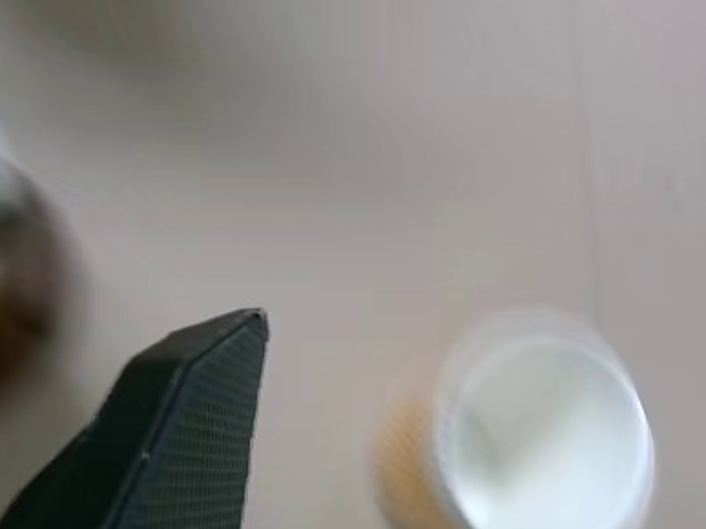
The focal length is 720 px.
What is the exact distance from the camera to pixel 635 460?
234 mm

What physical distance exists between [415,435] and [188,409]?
17.0 cm

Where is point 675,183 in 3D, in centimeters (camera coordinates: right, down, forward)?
(18.8, -4.7, 40.3)

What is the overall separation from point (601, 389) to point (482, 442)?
50 mm

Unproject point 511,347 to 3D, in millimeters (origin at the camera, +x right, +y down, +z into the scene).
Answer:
(53, 28, 238)

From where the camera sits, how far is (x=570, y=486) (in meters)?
0.236

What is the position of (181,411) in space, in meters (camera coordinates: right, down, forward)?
(-0.017, 0.014, 0.073)

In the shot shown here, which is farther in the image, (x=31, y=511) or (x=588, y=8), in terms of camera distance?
(x=588, y=8)

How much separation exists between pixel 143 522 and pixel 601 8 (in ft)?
1.450

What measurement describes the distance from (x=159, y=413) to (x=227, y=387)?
0.017 m

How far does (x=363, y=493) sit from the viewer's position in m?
0.278

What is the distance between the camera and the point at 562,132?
38.1 cm

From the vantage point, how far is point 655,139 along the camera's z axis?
0.409m

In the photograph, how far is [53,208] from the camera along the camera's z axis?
0.268m

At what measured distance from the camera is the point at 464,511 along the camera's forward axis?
21.3cm

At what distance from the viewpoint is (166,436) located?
0.069m

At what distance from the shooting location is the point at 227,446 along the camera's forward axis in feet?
0.285

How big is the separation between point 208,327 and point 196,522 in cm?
2.5
